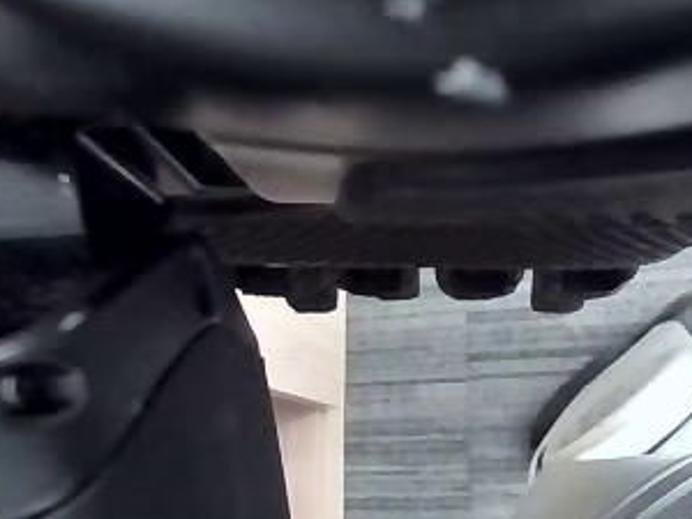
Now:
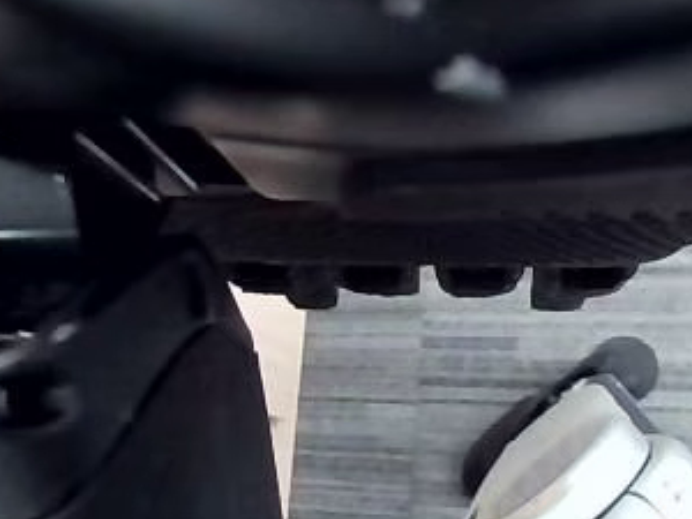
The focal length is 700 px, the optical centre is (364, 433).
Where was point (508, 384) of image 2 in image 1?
[560, 352]
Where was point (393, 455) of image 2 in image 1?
[447, 435]
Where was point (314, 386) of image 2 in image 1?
[360, 371]
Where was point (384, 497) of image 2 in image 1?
[441, 478]
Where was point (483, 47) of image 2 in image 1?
on the gripper
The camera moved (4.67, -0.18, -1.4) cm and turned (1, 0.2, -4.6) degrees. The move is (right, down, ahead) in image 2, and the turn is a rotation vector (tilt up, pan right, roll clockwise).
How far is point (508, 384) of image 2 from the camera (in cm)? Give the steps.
Match in image 1: (560, 352)
Lens distortion: small
Without the rotation = (560, 352) rotated by (-1, -0.2, 4.6) degrees = (562, 380)
Disparity in x = 562 - 508 = 54 px
Pixels from centre = 562 - 364 = 198 px
Depth = (focal length * move right - pixels from centre * move ahead) / disparity = (700 * 4.67 - 198 * (-1.4)) / 54 = (3269 - (-277.2)) / 54 = 3546.2 / 54 = 65.7 cm
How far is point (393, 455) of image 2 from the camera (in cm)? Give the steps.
Match in image 1: (447, 435)
Lens distortion: small
Without the rotation = (447, 435) rotated by (-1, -0.2, 4.6) degrees = (444, 454)
Disparity in x = 444 - 393 = 51 px
Pixels from centre = 444 - 364 = 80 px
Depth = (focal length * move right - pixels from centre * move ahead) / disparity = (700 * 4.67 - 80 * (-1.4)) / 51 = (3269 - (-112)) / 51 = 3381 / 51 = 66.3 cm
